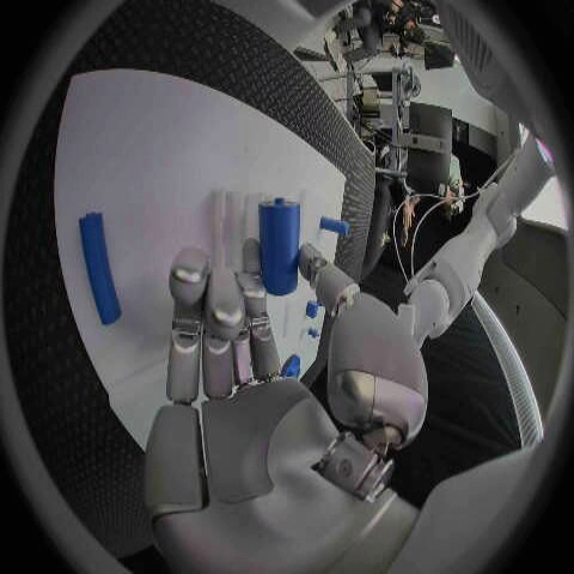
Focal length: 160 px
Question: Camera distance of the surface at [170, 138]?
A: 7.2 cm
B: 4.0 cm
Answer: A

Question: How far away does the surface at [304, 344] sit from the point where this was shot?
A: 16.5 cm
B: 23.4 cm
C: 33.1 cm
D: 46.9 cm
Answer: C

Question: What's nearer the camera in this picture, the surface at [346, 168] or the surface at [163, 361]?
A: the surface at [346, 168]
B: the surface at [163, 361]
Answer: B

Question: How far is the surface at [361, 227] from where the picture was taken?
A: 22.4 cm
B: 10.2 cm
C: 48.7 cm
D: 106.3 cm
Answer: C

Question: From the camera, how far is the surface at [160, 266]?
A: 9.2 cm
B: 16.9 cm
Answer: A

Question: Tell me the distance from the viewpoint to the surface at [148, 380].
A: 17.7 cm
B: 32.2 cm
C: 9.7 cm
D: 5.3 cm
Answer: C

